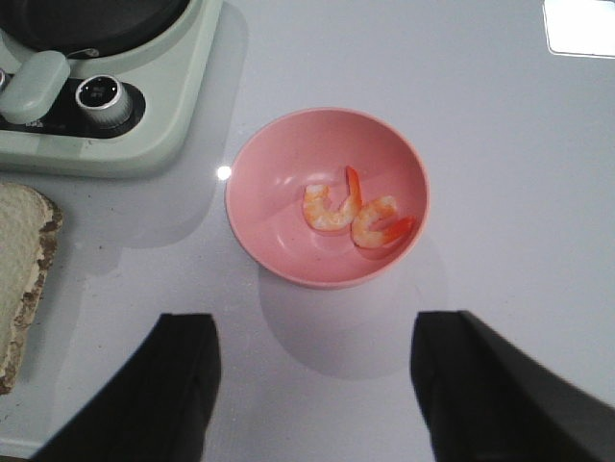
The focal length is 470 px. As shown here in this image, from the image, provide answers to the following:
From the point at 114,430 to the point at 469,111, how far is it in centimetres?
39.6

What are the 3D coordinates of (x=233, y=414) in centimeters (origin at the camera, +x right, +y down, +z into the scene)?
(-4.7, 12.6, 31.0)

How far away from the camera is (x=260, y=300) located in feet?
1.12

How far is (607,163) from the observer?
0.38m

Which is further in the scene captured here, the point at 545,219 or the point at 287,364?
the point at 545,219

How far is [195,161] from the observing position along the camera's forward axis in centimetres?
39.6

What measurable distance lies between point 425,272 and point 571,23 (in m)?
0.29

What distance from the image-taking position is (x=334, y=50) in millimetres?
445

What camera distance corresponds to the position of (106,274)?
1.166 ft

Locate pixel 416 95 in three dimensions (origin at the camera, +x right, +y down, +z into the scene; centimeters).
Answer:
(9.9, -10.9, 41.9)

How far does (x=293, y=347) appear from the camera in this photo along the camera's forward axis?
327mm

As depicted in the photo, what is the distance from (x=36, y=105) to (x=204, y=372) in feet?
0.88

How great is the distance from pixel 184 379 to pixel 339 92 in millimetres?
368

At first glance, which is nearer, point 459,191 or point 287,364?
point 287,364

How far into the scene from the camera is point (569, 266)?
346mm

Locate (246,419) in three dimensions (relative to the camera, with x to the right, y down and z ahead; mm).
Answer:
(-38, 129, 309)

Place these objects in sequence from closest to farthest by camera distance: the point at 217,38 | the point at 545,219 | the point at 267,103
the point at 545,219, the point at 267,103, the point at 217,38

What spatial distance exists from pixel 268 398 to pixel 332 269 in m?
0.10

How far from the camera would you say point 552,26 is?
17.67 inches

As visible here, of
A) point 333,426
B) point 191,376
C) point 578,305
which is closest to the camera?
point 191,376

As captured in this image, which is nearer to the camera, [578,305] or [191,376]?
[191,376]

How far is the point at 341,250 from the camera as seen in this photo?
34.9 centimetres

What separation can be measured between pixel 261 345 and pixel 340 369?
56mm
